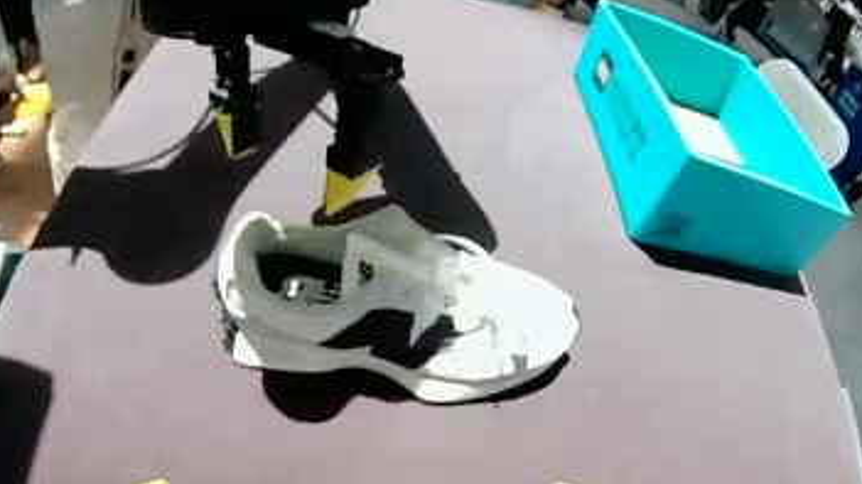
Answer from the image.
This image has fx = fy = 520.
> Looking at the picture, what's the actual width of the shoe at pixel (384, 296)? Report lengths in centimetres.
approximately 12 centimetres
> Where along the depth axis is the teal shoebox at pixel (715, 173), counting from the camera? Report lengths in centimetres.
approximately 43 centimetres
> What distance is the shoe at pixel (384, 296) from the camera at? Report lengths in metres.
approximately 0.36 metres
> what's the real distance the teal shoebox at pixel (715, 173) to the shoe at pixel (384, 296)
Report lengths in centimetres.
approximately 38 centimetres
